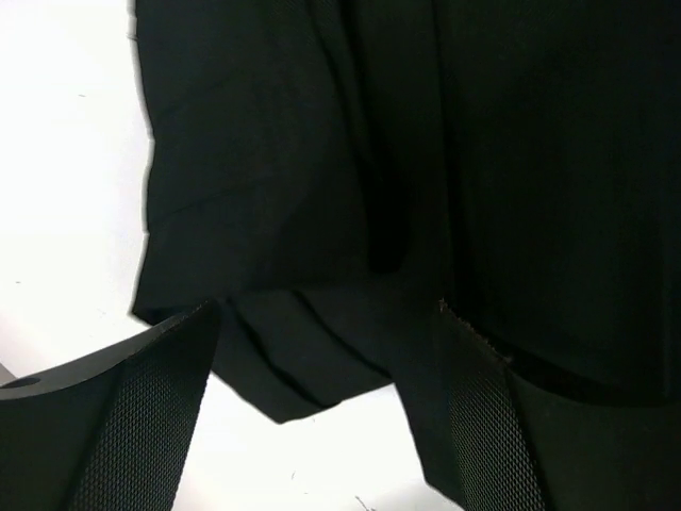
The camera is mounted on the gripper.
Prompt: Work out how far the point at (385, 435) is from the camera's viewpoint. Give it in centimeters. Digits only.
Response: 27.9

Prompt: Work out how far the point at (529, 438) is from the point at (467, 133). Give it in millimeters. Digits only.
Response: 94

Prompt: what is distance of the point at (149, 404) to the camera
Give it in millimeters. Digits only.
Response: 99

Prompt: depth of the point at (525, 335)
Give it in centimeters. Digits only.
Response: 14.9

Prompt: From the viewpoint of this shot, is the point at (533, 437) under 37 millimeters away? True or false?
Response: false

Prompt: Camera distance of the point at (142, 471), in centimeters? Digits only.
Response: 9.5

